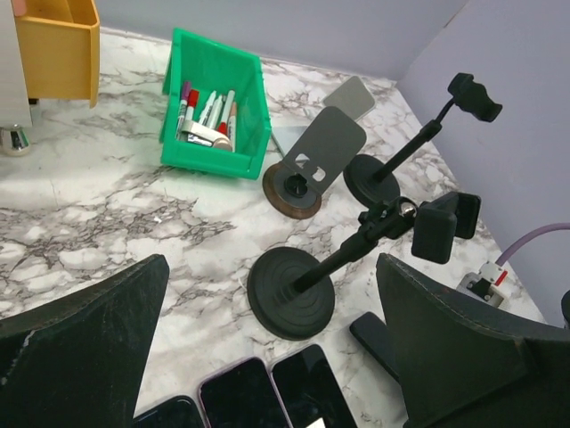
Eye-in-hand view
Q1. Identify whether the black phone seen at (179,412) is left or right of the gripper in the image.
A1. Left

